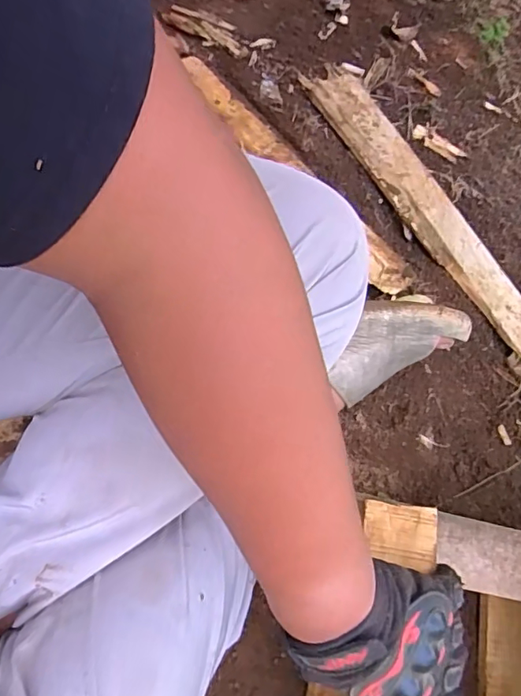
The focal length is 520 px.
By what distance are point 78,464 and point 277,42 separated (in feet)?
2.39

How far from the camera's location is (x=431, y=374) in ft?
2.00

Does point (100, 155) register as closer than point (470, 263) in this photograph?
Yes

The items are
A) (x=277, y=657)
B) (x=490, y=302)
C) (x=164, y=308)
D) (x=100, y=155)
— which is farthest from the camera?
(x=490, y=302)

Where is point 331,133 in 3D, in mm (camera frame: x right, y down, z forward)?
(103, -306, 745)

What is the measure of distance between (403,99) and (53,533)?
0.79 m

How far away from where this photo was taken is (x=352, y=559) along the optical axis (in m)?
0.27

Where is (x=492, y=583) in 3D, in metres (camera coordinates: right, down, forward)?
(0.209, 0.212, 0.459)

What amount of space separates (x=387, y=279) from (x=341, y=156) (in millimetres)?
233

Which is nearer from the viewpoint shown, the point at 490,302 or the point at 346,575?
the point at 346,575

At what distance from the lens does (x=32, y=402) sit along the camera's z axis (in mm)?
380

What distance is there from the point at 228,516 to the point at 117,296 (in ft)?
0.40

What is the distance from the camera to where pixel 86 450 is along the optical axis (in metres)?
0.35

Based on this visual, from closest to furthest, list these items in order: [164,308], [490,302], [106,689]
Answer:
[164,308], [106,689], [490,302]

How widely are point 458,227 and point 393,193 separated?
10.3 centimetres

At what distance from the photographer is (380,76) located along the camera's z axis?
81.2 cm

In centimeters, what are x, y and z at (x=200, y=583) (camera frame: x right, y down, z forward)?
(-4.1, 16.5, 36.8)

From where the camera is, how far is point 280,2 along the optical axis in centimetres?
86.9

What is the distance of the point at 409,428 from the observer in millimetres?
571

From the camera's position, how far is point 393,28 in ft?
3.04

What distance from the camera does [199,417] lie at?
21.6cm

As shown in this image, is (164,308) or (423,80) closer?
(164,308)

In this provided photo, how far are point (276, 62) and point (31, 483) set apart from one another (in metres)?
0.70
